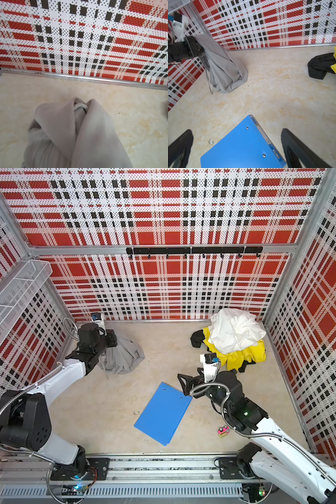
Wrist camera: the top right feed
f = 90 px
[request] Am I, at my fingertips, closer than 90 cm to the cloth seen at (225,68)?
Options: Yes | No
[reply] Yes
